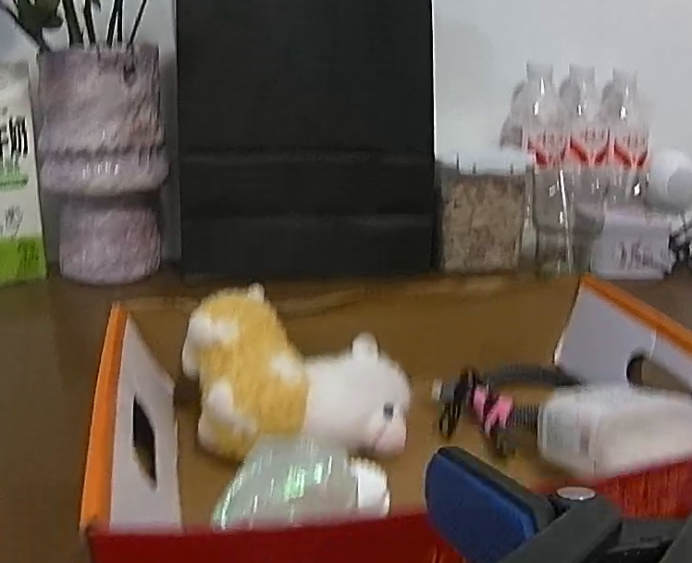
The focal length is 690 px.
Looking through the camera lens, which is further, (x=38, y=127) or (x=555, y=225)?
(x=555, y=225)

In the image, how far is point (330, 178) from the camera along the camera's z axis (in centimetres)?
68.2

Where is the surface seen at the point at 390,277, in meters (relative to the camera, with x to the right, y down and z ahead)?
(0.047, -0.004, 0.715)

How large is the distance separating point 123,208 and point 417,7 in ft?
1.17

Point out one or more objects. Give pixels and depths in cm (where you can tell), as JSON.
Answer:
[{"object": "clear bottle", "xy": [295, 481]}, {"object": "white bottle", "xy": [621, 419], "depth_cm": 32.4}, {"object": "milk carton", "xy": [5, 178], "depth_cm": 64.3}, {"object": "black paper bag", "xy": [305, 118], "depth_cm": 66.4}]

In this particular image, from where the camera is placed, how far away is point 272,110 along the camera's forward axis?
659 mm

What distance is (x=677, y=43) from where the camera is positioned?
2.676 feet

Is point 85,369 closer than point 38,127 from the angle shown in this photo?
Yes

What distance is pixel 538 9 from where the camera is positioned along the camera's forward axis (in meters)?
0.78

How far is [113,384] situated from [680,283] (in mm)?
642

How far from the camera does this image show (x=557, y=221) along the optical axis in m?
0.73

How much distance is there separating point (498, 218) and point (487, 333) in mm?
274

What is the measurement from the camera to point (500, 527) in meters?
0.12

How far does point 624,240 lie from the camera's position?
0.73 metres

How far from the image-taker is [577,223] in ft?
2.42

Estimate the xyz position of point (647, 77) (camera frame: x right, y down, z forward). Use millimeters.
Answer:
(406, -261, 823)

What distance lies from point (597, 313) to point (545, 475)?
143 mm
